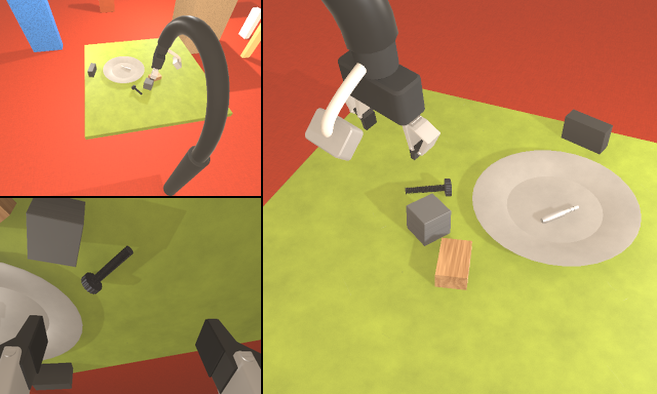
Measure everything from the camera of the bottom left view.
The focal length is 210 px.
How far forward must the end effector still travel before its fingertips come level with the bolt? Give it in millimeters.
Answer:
145 mm
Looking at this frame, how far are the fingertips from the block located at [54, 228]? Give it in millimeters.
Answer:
115 mm
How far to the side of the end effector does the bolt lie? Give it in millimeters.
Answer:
24 mm left
